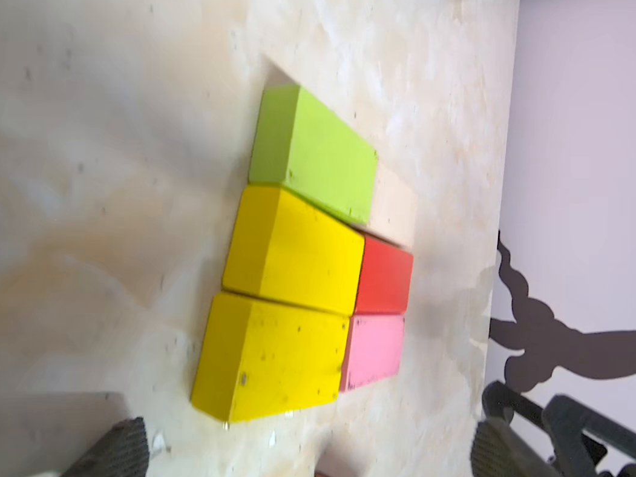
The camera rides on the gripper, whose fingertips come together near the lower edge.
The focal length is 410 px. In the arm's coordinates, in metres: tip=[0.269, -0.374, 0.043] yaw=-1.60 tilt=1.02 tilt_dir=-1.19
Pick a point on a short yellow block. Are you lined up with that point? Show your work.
Short yellow block: pixel (272, 347)
Spot straight below the gripper: (239, 416)
Offset right in the image ≈ 0.013 m
Offset up in the image ≈ 0.013 m
Image right, in the arm's axes = (cos(yaw), sin(yaw)) = (cos(-1.60), sin(-1.60)) = (-0.029, -1.000)
Image up, in the arm's axes = (-sin(yaw), cos(yaw)) = (1.000, -0.029)
Move = offset right × image right + offset up × image up = 0.013 × (-0.029, -1.000) + 0.013 × (1.000, -0.029) = (0.013, -0.013) m
Goal = tip + move = (0.269, -0.374) + (0.013, -0.013) = (0.282, -0.387) m
Length of the move = √(0.013² + (-0.013)²) = 0.018 m
Lined up (within 0.02 m)? 0.018 < 0.02, so yes
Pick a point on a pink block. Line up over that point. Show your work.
Pink block: pixel (377, 332)
Spot straight below the gripper: (239, 416)
Offset right in the image ≈ 0.086 m
Offset up in the image ≈ -0.007 m (as if seen from straight overhead; perspective puts the point's pixel above the landing spot)
Image right, in the arm's axes = (cos(yaw), sin(yaw)) = (cos(-1.60), sin(-1.60)) = (-0.029, -1.000)
Image up, in the arm's axes = (-sin(yaw), cos(yaw)) = (1.000, -0.029)
Move = offset right × image right + offset up × image up = 0.086 × (-0.029, -1.000) + (-0.007) × (1.000, -0.029) = (-0.009, -0.086) m
Goal = tip + move = (0.269, -0.374) + (-0.009, -0.086) = (0.260, -0.460) m
Length of the move = √((-0.009)² + (-0.086)²) = 0.086 m
Lined up before moving (within 0.02 m)? 0.086 ≥ 0.02, so no
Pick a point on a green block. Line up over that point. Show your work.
Green block: pixel (312, 156)
Spot straight below the gripper: (239, 416)
Offset right in the image ≈ 0.033 m
Offset up in the image ≈ 0.064 m
Image right, in the arm's axes = (cos(yaw), sin(yaw)) = (cos(-1.60), sin(-1.60)) = (-0.029, -1.000)
Image up, in the arm's axes = (-sin(yaw), cos(yaw)) = (1.000, -0.029)
Move = offset right × image right + offset up × image up = 0.033 × (-0.029, -1.000) + 0.064 × (1.000, -0.029) = (0.063, -0.035) m
Goal = tip + move = (0.269, -0.374) + (0.063, -0.035) = (0.332, -0.409) m
Length of the move = √(0.063² + (-0.035)²) = 0.072 m
Lined up before moving (within 0.02 m)? 0.072 ≥ 0.02, so no
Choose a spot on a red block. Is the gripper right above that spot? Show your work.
Red block: pixel (385, 274)
Spot straight below the gripper: (239, 416)
Offset right in the image ≈ 0.093 m
Offset up in the image ≈ 0.016 m
Image right, in the arm's axes = (cos(yaw), sin(yaw)) = (cos(-1.60), sin(-1.60)) = (-0.029, -1.000)
Image up, in the arm's axes = (-sin(yaw), cos(yaw)) = (1.000, -0.029)
Move = offset right × image right + offset up × image up = 0.093 × (-0.029, -1.000) + 0.016 × (1.000, -0.029) = (0.013, -0.093) m
Goal = tip + move = (0.269, -0.374) + (0.013, -0.093) = (0.282, -0.467) m
Length of the move = √(0.013² + (-0.093)²) = 0.094 m
Lined up (within 0.02 m)? 0.094 ≥ 0.02, so no
